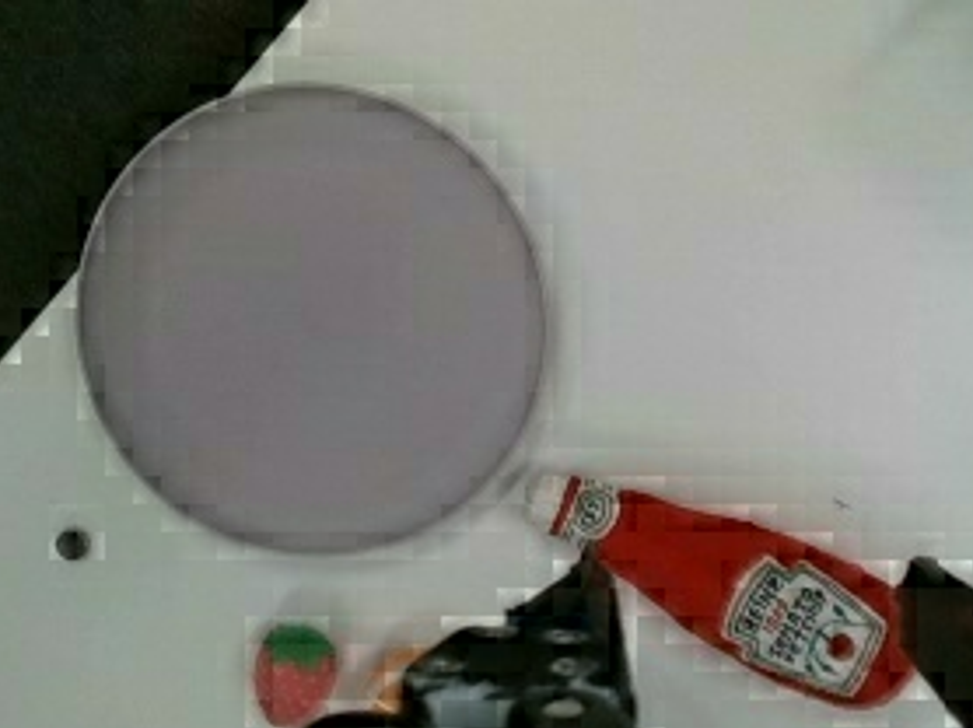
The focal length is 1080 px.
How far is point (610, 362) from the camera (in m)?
0.576
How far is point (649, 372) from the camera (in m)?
0.580
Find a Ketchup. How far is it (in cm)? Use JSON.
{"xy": [771, 600], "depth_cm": 55.6}
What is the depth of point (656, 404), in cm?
58.0
